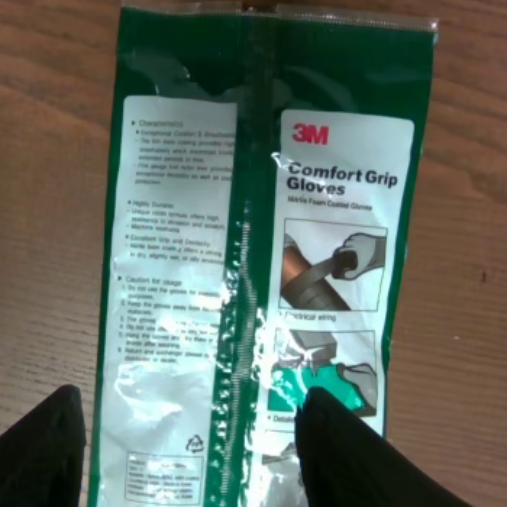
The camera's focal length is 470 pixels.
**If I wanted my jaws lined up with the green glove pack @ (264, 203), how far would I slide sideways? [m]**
right 0.033 meters

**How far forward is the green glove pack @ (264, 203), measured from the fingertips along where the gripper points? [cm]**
about 11.7 centimeters

